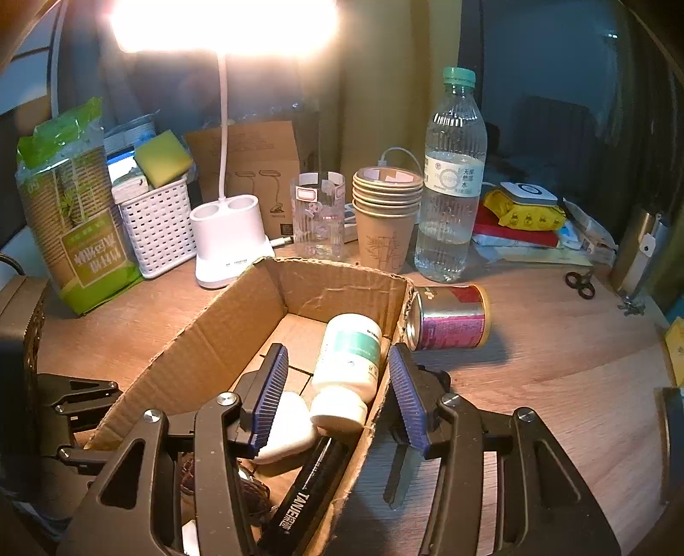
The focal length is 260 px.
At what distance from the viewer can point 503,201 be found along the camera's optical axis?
0.331 m

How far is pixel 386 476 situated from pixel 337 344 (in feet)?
0.321

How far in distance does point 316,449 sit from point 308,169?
0.329m

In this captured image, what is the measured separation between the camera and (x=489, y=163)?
1.503 feet

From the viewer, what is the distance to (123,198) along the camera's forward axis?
220mm

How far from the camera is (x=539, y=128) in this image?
38.2 cm

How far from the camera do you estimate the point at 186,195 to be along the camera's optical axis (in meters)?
0.290

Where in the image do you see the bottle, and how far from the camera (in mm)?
[348,355], 160 mm

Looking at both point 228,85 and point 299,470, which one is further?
point 228,85

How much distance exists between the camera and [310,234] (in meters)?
0.283

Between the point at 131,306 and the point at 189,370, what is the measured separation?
0.628 feet

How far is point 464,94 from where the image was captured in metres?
0.179

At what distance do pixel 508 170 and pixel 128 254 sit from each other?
717mm

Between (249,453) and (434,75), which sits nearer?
(249,453)

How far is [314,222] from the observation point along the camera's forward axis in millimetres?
272

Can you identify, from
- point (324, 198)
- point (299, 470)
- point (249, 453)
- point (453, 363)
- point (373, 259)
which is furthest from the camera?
point (373, 259)

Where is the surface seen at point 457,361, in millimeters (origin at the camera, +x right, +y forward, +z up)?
(104, 207, -72)

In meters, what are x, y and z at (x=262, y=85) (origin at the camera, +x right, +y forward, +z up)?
(-0.116, 0.310, 0.296)
